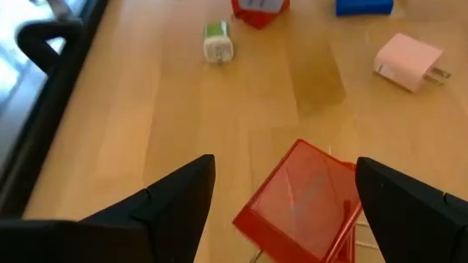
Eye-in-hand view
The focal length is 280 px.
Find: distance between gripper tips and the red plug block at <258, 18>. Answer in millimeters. approx. 246 millimeters
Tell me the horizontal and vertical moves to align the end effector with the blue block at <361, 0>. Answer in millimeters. right 106 millimeters, up 75 millimeters
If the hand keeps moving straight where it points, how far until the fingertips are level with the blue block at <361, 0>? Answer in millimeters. approx. 243 millimeters
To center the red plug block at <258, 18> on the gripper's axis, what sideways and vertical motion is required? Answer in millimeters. left 10 millimeters, up 56 millimeters
